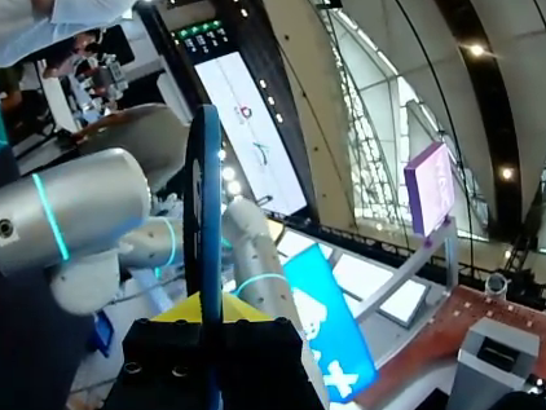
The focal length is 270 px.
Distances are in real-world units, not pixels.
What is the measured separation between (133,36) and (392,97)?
258.20 inches

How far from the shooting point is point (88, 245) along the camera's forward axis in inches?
8.86

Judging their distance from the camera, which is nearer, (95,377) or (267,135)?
(95,377)

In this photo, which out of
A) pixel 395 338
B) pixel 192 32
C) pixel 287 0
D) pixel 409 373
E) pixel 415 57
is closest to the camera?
pixel 409 373

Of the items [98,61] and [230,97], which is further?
[230,97]

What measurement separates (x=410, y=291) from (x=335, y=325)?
174.1cm

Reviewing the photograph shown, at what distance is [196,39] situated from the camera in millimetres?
5998

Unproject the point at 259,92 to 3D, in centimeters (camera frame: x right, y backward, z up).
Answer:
(-27.4, -668.7, 290.3)

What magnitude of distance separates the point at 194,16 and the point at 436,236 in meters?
7.244

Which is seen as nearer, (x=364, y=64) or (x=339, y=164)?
(x=364, y=64)

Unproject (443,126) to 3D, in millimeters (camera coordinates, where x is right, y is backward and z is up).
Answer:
(3505, -4572, 1455)

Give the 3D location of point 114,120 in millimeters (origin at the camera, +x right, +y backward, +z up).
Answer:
(-897, -1329, 486)

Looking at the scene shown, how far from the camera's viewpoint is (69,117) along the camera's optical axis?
1696 millimetres

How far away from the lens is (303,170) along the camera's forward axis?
6.973m

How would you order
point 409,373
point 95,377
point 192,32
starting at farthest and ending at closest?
point 192,32 → point 409,373 → point 95,377

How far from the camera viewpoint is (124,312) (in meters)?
2.777

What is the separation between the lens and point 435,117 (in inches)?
182.98

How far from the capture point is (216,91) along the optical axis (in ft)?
20.885

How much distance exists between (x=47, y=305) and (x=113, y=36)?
23.050 feet

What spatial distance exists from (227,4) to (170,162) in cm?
660.5

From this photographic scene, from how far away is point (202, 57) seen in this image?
6144 millimetres

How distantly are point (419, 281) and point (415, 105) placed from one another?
3912mm

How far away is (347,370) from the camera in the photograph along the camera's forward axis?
4.437 feet
